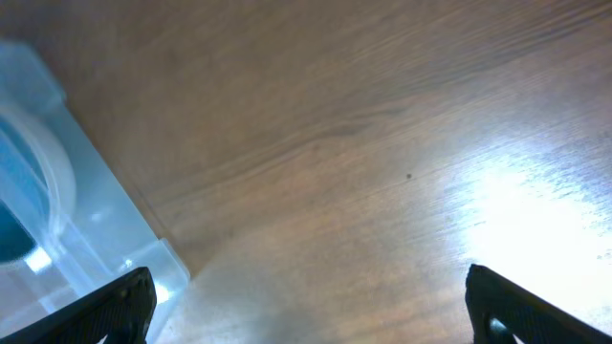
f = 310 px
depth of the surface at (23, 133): 30.4 cm
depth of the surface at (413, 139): 32.7 cm
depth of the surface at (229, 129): 35.0 cm
